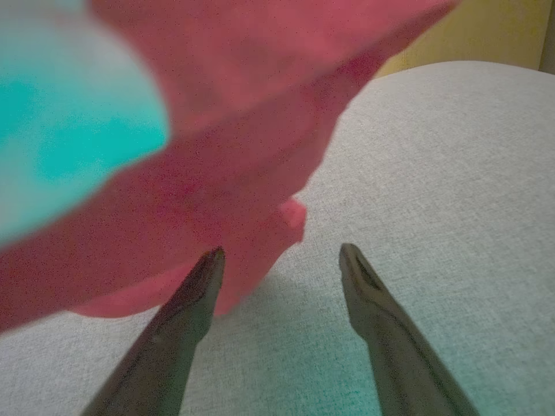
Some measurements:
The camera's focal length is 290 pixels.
estimated 3D distance, the point at (497, 65) to the point at (218, 334) (cm)	44.3
closer one (the point at (497, 65), the point at (467, 219))	point at (467, 219)
viewer distance to the point at (337, 396) (cm)	12.0
the point at (375, 303) distance to camera (cm)	7.4
further back: the point at (441, 185) or the point at (546, 388)	point at (441, 185)
the point at (218, 334) z-depth (cm)	15.5
real distance the point at (441, 185) to the point at (467, 219) (cm)	3.4
